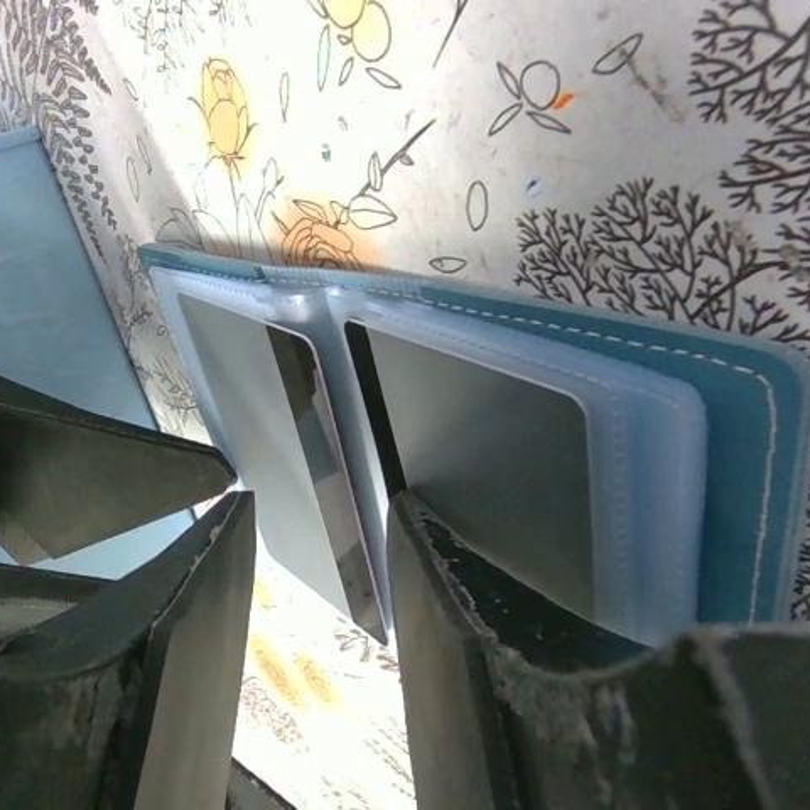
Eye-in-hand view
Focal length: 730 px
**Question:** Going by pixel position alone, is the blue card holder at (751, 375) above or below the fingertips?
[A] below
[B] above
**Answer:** [B] above

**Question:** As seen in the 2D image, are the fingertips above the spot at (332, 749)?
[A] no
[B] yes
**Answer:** [B] yes

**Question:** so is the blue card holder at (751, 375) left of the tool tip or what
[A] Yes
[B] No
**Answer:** [B] No

